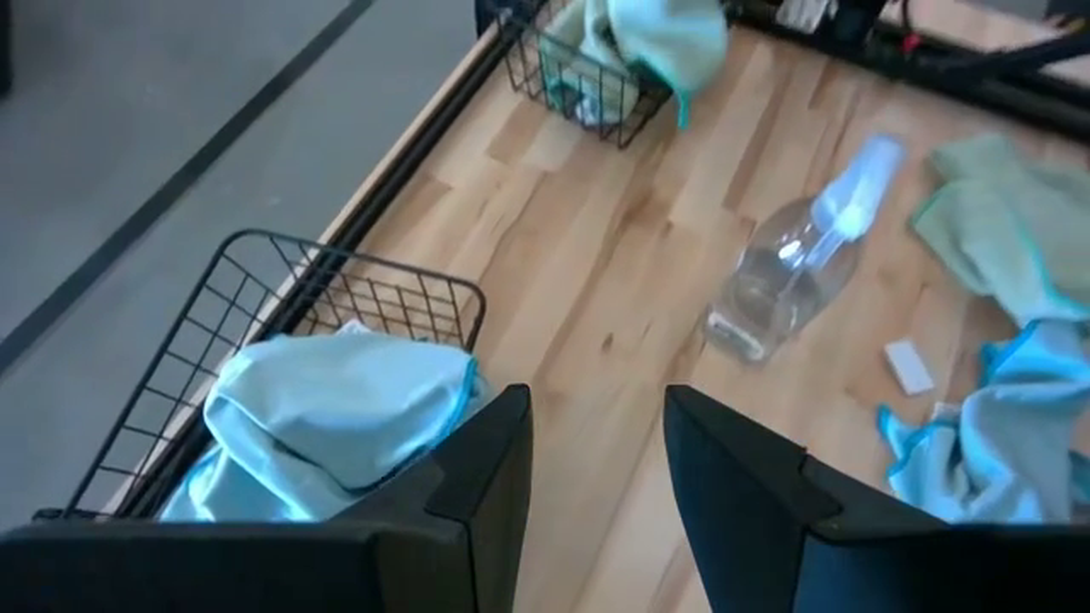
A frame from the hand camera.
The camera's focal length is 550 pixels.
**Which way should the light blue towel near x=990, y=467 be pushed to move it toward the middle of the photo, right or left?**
Left.

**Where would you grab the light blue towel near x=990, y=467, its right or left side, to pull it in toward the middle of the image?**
Left.

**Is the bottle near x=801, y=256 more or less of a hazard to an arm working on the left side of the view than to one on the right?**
Less.

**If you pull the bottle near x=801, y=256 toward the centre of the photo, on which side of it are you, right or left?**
Left.

